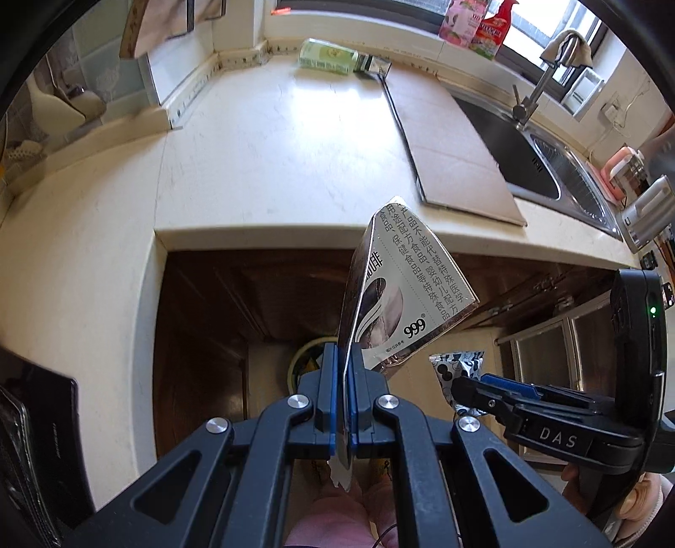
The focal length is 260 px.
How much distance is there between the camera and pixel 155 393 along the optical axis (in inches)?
8.42

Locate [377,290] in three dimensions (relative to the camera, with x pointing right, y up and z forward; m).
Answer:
(0.026, -0.003, 0.162)

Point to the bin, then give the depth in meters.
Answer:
(304, 358), 0.759 meters

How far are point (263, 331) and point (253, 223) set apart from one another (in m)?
0.517

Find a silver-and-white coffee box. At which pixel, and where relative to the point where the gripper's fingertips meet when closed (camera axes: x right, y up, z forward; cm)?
(401, 291), offset (4.2, 3.1, 3.1)

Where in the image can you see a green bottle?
[329, 57]

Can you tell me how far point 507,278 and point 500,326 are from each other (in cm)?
76.8

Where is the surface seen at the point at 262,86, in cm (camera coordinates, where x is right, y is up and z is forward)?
(-12.5, 34.2, 33.4)

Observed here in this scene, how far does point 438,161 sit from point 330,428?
1.072 feet

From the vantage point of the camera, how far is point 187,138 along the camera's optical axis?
26.2 cm

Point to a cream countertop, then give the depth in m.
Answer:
(274,169), 0.253 m

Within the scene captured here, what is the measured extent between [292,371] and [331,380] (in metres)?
0.624

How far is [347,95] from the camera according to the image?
0.347 metres

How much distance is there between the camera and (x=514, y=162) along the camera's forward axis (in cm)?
53.9

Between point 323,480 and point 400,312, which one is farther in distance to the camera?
point 323,480

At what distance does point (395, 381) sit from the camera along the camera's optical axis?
925 millimetres

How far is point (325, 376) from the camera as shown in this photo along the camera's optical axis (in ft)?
0.316

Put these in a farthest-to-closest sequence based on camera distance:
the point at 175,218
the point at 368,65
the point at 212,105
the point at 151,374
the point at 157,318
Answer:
the point at 368,65, the point at 212,105, the point at 157,318, the point at 175,218, the point at 151,374

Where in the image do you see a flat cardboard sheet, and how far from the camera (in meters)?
[447,139], 0.320 meters

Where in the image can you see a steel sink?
(544, 156)

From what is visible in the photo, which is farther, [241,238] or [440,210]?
[440,210]

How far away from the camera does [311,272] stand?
340 millimetres

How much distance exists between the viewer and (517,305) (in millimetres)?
648
